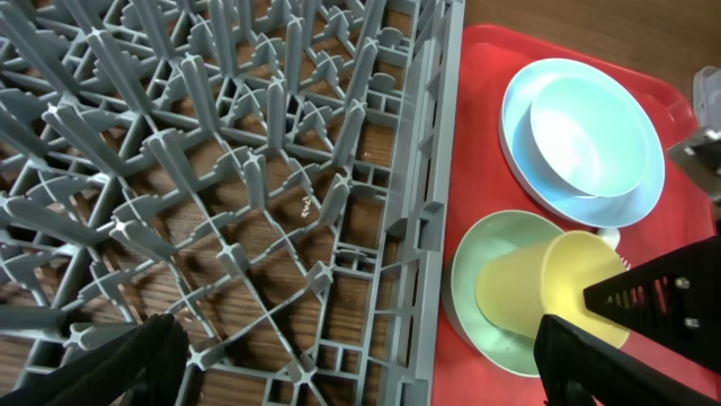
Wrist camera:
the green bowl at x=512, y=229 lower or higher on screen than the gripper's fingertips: higher
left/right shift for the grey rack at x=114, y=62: left: 153mm
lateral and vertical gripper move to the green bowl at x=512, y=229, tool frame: right: 124mm, down: 79mm
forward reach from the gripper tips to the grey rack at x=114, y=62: 170mm
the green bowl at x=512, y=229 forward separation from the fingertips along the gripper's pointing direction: 191mm
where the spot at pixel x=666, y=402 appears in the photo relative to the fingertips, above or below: below
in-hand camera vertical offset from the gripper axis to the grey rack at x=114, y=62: up: 52mm
